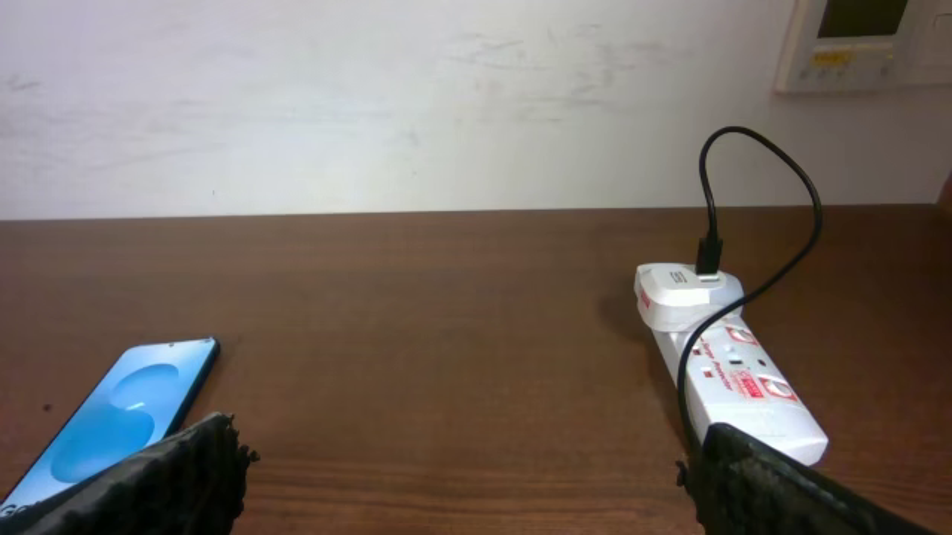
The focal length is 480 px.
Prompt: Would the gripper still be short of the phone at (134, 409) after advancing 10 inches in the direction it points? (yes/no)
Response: no

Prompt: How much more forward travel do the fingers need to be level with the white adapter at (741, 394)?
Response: approximately 6.5 inches

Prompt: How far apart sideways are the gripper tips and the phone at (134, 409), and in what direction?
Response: left: 9.2 inches

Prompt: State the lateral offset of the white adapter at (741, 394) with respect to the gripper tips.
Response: right: 6.5 inches

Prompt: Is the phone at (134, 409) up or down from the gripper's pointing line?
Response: down

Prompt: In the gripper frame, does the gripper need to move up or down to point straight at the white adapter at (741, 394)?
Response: down

